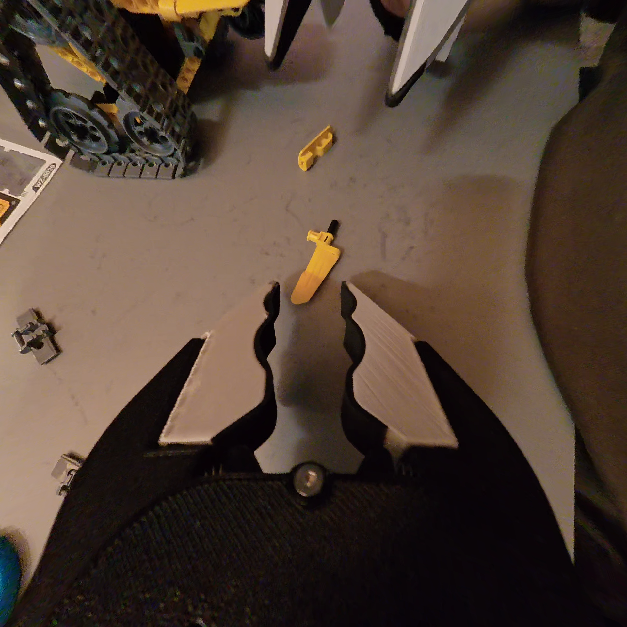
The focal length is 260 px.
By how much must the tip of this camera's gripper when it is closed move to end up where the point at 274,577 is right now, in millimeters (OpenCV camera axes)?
(-6, 55, -112)

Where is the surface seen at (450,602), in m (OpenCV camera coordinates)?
(0.020, 0.042, 0.038)

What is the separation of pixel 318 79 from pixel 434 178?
12.6cm

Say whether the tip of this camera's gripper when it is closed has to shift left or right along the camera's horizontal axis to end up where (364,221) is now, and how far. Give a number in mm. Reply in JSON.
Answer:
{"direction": "right", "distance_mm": 34}

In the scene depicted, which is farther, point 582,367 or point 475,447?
point 582,367

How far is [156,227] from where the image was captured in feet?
0.591

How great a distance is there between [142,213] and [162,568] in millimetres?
204

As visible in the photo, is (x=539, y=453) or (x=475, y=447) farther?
(x=539, y=453)

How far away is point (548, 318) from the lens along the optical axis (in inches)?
5.44

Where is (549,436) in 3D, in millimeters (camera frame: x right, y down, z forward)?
(119, 62, 133)

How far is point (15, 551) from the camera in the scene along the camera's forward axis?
131mm

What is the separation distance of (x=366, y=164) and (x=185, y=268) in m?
0.143

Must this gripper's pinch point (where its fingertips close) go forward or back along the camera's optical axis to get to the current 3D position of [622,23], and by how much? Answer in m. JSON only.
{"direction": "forward", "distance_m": 0.026}

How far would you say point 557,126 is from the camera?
18.1 cm

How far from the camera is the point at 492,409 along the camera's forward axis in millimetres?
138

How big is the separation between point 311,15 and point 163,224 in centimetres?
23.0

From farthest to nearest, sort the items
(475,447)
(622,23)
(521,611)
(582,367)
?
(622,23) → (582,367) → (475,447) → (521,611)

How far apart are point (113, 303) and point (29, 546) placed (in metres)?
0.128

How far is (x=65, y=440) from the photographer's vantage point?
0.145 metres

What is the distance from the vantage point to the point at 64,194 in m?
0.191

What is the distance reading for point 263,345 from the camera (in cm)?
9.9

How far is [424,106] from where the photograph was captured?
197 mm

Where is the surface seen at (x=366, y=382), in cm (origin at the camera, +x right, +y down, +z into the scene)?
(1.6, 2.1, 7.8)

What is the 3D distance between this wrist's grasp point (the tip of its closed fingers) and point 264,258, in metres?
0.042

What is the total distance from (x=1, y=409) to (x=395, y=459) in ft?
0.716

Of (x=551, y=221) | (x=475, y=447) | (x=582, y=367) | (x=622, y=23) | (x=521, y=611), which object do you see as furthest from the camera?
(x=622, y=23)

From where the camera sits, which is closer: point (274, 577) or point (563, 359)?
point (274, 577)
